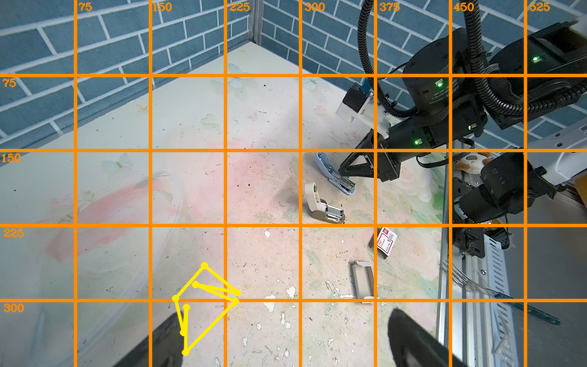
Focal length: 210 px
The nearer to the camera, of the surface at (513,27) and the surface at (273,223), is the surface at (273,223).
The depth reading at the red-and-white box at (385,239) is 38.0 centimeters.
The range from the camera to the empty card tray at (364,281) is 33.9 centimeters.
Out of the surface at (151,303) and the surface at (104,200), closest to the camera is the surface at (151,303).
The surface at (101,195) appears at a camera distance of 32.9 centimeters.
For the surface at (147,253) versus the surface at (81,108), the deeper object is the surface at (81,108).
